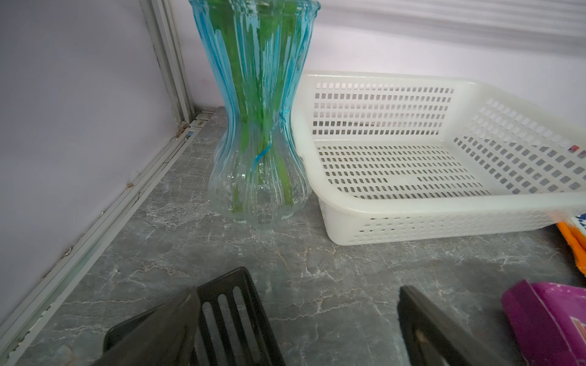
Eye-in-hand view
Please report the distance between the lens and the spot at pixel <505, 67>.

The spot at pixel <505, 67> sits about 14.9 inches away.

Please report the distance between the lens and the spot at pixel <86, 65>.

The spot at pixel <86, 65> sits about 10.1 inches away.

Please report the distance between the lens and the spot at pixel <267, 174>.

The spot at pixel <267, 174> sits about 7.9 inches away.

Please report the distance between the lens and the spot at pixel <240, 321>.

The spot at pixel <240, 321> sits about 6.4 inches away.

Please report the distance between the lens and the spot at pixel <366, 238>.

The spot at pixel <366, 238> sits about 8.5 inches away.

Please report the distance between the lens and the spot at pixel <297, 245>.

The spot at pixel <297, 245> sits about 9.0 inches away.

